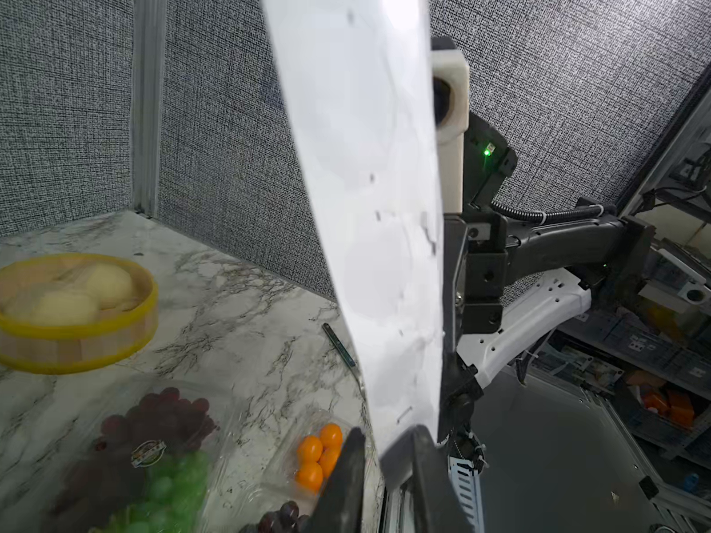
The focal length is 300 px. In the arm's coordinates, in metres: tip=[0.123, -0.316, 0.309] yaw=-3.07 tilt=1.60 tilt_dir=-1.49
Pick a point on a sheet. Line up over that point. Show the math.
Sheet: pixel (362, 184)
Spot straight below the gripper: below the image
Offset right in the image ≈ -0.031 m
Offset up in the image ≈ -0.011 m (as if seen from straight overhead; perspective puts the point's pixel above the landing spot)
Image right, in the arm's axes = (cos(yaw), sin(yaw)) = (cos(-3.07), sin(-3.07)) = (-0.997, -0.072)
Image up, in the arm's axes = (-sin(yaw), cos(yaw)) = (0.072, -0.997)
Move = offset right × image right + offset up × image up = -0.031 × (-0.997, -0.072) + (-0.011) × (0.072, -0.997) = (0.030, 0.013) m
Goal = tip + move = (0.123, -0.316) + (0.030, 0.013) = (0.153, -0.303) m
Distance to move = √(0.030² + 0.013²) = 0.033 m
Lined up before the move (within 0.02 m)? 0.033 ≥ 0.02, so no
